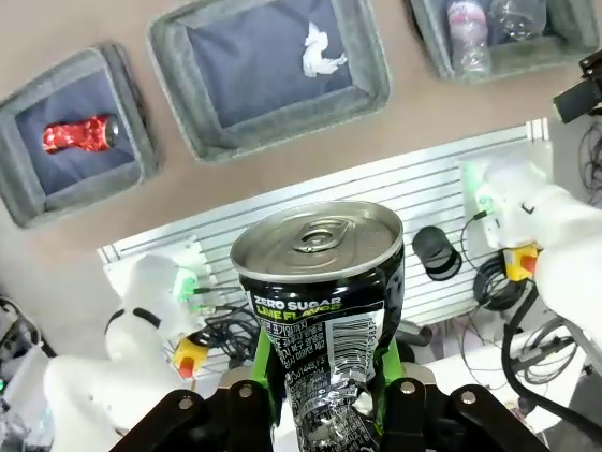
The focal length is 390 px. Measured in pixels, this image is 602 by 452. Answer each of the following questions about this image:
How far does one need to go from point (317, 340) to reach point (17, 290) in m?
2.287

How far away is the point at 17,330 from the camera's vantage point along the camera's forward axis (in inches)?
73.12

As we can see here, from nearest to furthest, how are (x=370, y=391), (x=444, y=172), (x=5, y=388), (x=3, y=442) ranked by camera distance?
(x=370, y=391) → (x=444, y=172) → (x=3, y=442) → (x=5, y=388)

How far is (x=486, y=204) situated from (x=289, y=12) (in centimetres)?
54.6

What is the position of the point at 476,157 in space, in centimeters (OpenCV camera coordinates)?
(37.1, -14.8, 75.9)

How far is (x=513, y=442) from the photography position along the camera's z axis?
78mm

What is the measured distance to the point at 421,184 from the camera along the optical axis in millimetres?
781

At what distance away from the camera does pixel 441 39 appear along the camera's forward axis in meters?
0.451

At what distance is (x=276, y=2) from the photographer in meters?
0.488

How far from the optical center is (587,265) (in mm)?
436

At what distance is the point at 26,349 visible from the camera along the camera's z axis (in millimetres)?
1875

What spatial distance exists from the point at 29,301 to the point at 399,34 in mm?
2187

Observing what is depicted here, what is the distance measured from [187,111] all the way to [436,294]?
2.337 ft

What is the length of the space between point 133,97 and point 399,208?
55.9 centimetres

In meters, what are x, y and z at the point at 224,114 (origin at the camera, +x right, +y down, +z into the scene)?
(-0.113, -0.167, 0.558)

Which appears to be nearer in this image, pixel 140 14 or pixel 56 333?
pixel 140 14

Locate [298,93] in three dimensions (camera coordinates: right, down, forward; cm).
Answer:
(-0.3, -19.5, 55.3)

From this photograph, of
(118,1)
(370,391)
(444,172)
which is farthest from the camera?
(444,172)

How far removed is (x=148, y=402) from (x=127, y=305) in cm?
23.4

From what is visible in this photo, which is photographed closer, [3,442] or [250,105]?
[250,105]

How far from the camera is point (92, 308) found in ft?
5.866

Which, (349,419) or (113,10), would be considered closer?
(349,419)

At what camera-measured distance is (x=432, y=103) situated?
0.566 m
